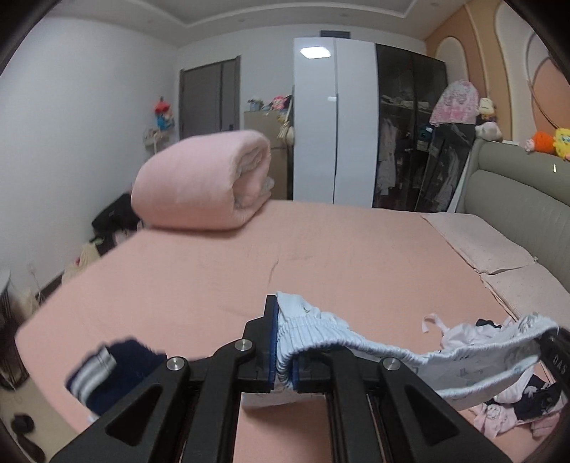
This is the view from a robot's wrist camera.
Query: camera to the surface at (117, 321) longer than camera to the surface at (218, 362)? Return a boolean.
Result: true
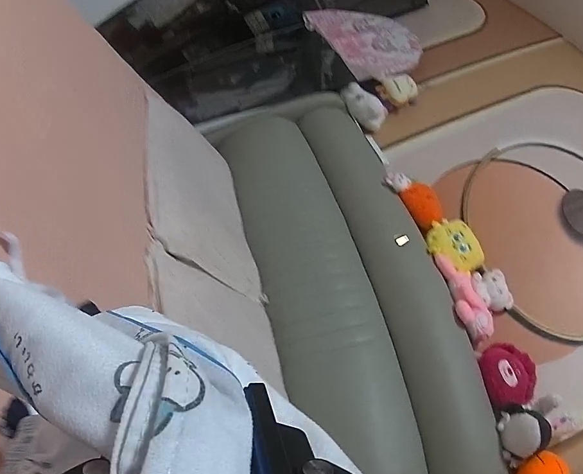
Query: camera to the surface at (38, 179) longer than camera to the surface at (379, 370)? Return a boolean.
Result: false
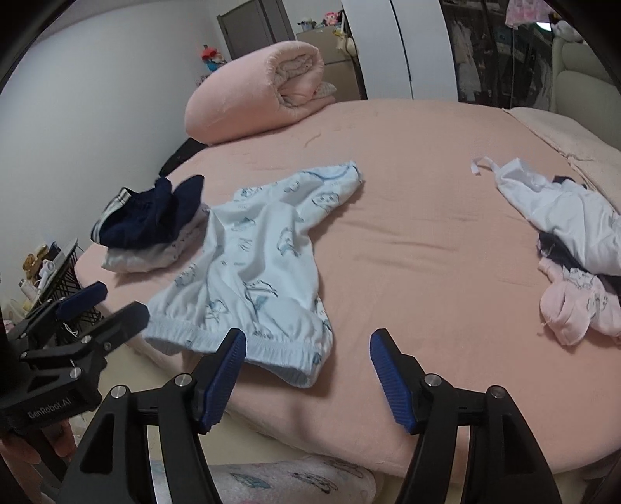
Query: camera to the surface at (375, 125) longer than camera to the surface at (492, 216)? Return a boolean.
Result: true
